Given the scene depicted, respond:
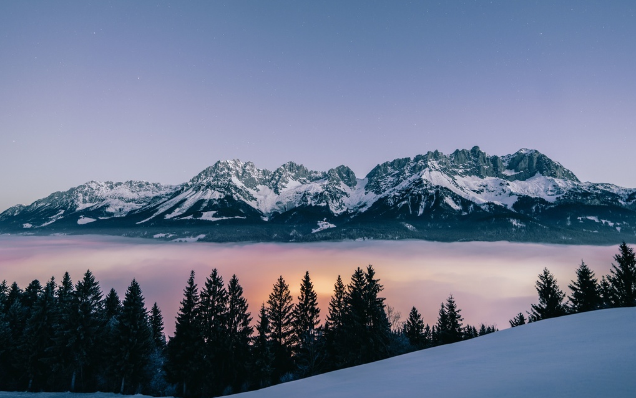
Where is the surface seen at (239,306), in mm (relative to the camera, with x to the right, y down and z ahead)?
(-11622, 15682, 46833)

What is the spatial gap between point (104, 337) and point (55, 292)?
16755 millimetres

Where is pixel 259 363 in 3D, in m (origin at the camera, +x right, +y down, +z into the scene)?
(-7.92, 22.00, 43.24)

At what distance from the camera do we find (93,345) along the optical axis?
43.4 m

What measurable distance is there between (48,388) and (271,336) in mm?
31385

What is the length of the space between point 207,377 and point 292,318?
1519 cm

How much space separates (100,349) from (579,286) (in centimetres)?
7148

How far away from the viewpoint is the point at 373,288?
1672 inches

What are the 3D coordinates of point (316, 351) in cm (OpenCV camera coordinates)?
(-17, 2327, 4926)

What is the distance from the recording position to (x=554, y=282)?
50474 millimetres

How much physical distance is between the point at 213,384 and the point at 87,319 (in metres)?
19.4

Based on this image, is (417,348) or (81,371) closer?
(81,371)

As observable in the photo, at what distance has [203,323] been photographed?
44.4 metres

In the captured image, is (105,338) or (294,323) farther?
(294,323)

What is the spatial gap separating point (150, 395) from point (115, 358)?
8701 mm

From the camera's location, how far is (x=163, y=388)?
167ft

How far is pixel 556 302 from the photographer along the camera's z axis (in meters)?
49.2

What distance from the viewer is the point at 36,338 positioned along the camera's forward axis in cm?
4250

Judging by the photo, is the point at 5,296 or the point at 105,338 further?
the point at 5,296

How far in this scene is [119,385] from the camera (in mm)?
43710

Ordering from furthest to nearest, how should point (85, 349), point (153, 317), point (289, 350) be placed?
point (153, 317) → point (289, 350) → point (85, 349)

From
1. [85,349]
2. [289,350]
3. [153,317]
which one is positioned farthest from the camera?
[153,317]

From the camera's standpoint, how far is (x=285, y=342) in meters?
51.8
